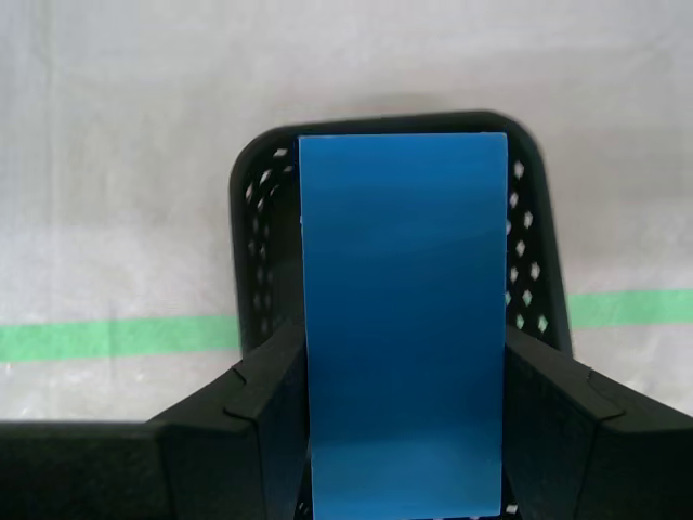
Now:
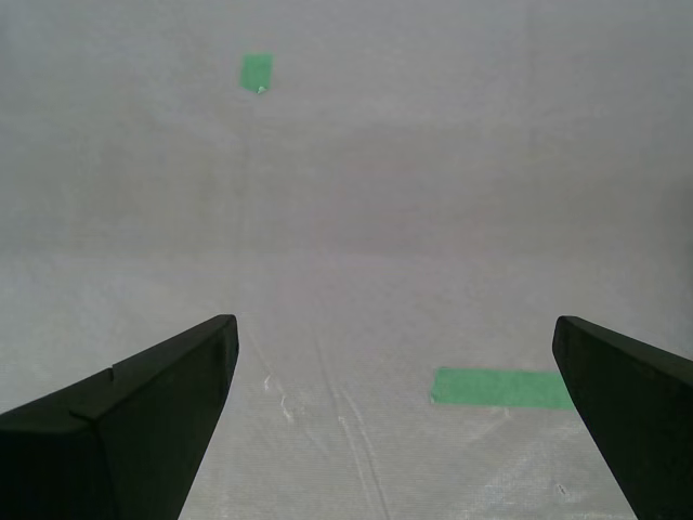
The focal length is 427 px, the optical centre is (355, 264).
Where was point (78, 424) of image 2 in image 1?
on the gripper
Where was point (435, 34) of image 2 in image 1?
out of view
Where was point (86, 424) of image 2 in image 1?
on the gripper
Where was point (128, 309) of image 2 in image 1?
out of view
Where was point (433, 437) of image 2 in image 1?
out of view
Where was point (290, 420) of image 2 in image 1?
out of view
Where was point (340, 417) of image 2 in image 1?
out of view
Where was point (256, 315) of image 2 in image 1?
out of view
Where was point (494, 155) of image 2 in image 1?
out of view
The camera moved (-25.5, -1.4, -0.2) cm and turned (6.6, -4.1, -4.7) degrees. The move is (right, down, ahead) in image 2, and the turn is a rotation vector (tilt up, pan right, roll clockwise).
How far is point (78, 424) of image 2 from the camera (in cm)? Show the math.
Same point in image 1: it moves with the camera, so can't triangulate
Depth ≈ 5.6 cm
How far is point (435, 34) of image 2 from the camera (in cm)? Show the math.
Same point in image 1: out of view, so can't triangulate
Depth ≈ 25.5 cm
